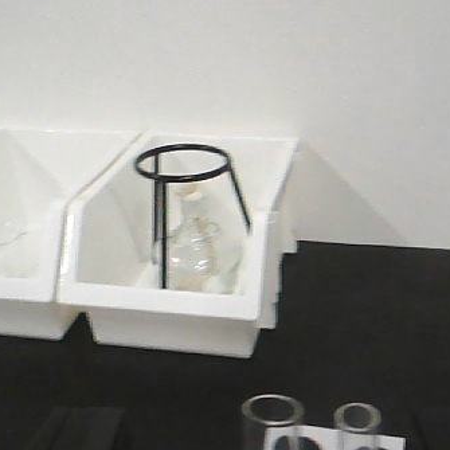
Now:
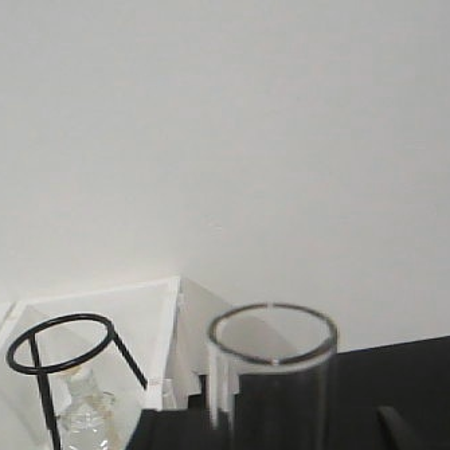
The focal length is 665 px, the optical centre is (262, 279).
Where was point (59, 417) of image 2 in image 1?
[168, 234]
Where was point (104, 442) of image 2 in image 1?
[203, 261]
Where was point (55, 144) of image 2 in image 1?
out of view
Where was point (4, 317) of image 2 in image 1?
[131, 141]
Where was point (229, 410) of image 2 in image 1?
moved
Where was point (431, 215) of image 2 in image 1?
out of view
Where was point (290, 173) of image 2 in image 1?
[435, 51]
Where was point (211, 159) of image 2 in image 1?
[360, 20]
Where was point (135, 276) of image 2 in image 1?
[258, 128]
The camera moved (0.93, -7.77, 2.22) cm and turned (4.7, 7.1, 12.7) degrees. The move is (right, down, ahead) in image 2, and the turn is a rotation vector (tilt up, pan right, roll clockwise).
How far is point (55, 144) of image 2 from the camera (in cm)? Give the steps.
Same point in image 1: out of view, so can't triangulate
Depth ≈ 56.9 cm
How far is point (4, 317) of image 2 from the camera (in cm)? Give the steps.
Same point in image 1: (131, 141)
Lens distortion: small
Without the rotation = (131, 141) rotated by (-4.7, -7.1, -12.7) degrees = (23, 235)
Shift in y = 235 - 317 = -82 px
Pixels from centre = 235 - 279 = -44 px
Depth = (focal length * move down - pixels from centre * move ahead) / shift = (665 * (-7.77) - (-44) * 2.22) / (-82) = (-5167.05 - (-97.68)) / (-82) = -5069.37 / (-82) = 61.8 cm
